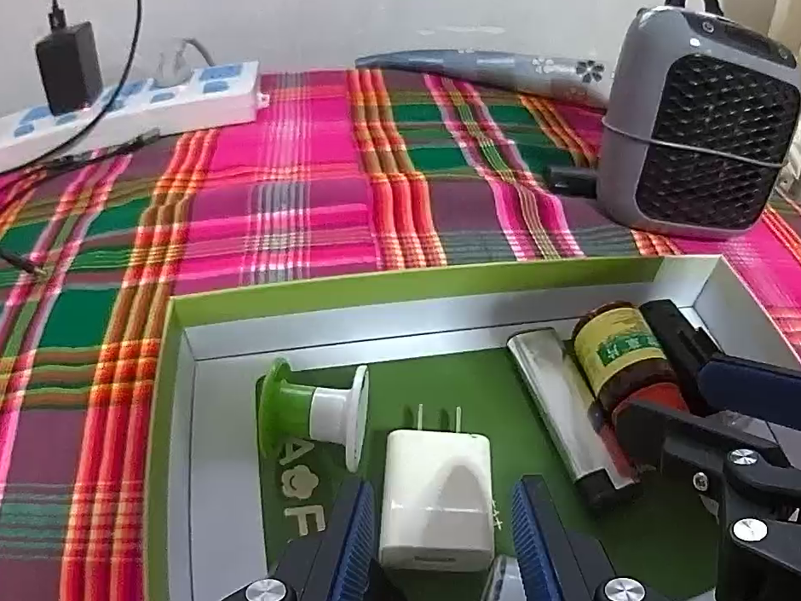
1. Does the white charger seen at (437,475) have a width above 2 cm?
yes
2. Assuming the camera doesn't move, which way should the plaid cloth seen at (35,440) be pushed sideways so it sits in the horizontal centre of the image?
right
3. Which way must the plaid cloth seen at (35,440) move to reach the white charger, left or right?
right
